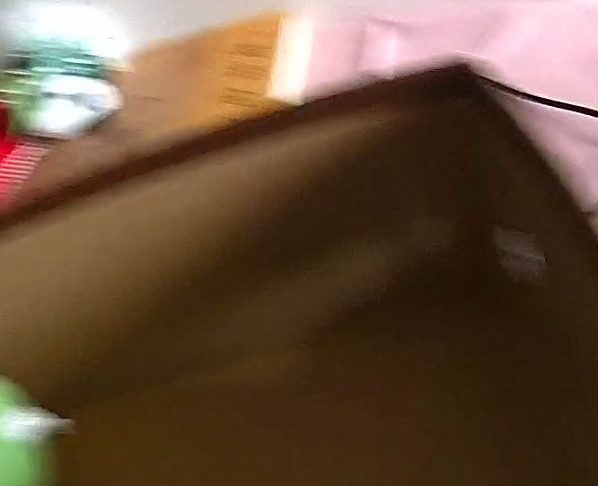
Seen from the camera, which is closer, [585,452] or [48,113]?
[585,452]

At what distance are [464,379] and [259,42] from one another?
0.932 feet

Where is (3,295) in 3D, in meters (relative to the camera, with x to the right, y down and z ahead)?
(-0.107, 0.017, 0.228)

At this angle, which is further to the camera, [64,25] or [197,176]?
[64,25]

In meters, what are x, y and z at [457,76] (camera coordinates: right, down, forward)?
(0.051, -0.054, 0.206)

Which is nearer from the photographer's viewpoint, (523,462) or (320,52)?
(523,462)

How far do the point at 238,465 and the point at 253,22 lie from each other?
1.069 ft

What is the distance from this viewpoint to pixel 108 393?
27.0 centimetres

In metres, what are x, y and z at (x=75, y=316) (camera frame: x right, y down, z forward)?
(-0.083, 0.026, 0.240)

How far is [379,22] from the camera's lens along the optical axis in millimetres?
447

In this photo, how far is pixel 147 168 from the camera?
0.209 metres

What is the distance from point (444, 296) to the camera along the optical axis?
26.0 centimetres

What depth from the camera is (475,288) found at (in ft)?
0.839

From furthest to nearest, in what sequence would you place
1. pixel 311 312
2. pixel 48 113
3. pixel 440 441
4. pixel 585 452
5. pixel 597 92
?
1. pixel 48 113
2. pixel 597 92
3. pixel 311 312
4. pixel 440 441
5. pixel 585 452

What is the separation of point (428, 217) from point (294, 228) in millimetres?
49

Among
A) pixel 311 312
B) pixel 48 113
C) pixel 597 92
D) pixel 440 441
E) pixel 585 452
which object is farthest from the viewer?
pixel 48 113

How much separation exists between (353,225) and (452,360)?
0.062 meters

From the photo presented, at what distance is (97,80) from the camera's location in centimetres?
43.7

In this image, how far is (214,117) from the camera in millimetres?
393

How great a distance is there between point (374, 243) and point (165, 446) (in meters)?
0.112

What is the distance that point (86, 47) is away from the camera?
1.425 ft

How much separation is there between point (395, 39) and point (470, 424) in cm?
28.2

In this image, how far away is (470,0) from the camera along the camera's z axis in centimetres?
43.4
